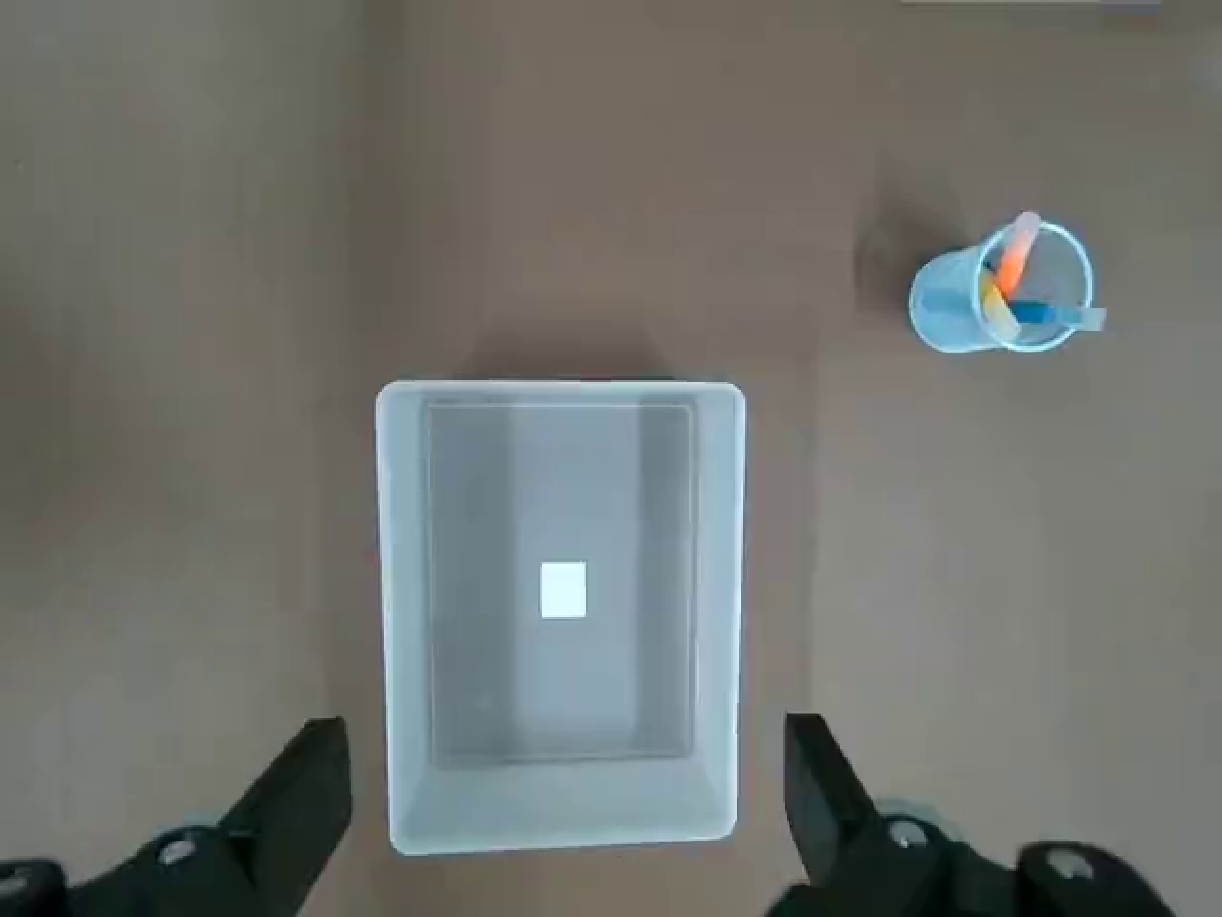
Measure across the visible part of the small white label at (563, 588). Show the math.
True span: about 4.5 cm
Opposite edges: (563, 562), (563, 618)
Span in pixels = 618 - 562 = 56 px
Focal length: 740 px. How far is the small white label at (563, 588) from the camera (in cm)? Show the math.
Depth = focal length * true span / span in pixels = 740 * 4.5 / 56 = 59.5 cm
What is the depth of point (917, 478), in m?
0.614
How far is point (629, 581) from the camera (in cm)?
59.9
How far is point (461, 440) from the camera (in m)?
0.578
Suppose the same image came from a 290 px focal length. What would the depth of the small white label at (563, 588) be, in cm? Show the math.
Depth = focal length * true span / span in pixels = 290 * 4.5 / 56 = 23.3 cm
